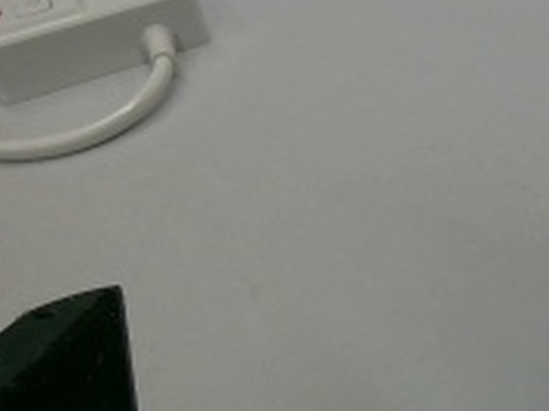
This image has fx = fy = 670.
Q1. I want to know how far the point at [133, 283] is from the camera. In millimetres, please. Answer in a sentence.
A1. From where the picture was taken, the point at [133, 283] is about 202 mm away.

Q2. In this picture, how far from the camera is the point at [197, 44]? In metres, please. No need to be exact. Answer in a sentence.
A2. In camera coordinates, the point at [197, 44] has a depth of 0.29 m.

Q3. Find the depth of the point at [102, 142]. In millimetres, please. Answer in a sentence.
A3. Looking through the camera, the point at [102, 142] is about 256 mm away.

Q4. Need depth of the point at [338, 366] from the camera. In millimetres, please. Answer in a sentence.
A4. The distance between the lens and the point at [338, 366] is 167 mm.

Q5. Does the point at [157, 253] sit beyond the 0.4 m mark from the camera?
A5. nope

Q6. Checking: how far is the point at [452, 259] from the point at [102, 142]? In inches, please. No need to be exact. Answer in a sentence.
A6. The distance separating the point at [452, 259] and the point at [102, 142] is roughly 5 in.

